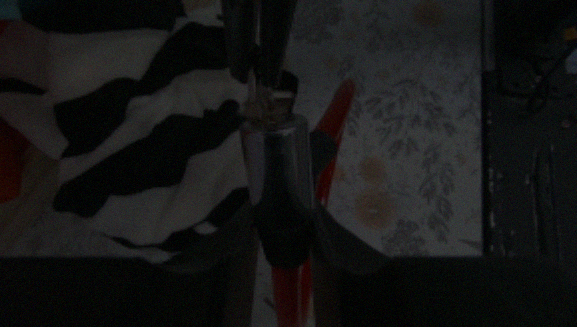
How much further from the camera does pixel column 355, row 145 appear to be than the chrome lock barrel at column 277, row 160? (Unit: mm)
227
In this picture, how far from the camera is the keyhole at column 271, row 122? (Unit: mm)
101
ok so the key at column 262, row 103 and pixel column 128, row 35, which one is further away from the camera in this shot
pixel column 128, row 35
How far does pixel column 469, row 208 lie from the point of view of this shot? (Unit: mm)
299
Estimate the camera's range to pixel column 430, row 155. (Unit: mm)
317
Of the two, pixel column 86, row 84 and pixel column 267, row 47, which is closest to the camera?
pixel column 267, row 47
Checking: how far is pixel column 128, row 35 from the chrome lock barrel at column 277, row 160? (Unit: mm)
237
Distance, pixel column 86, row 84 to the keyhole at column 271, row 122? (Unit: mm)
216
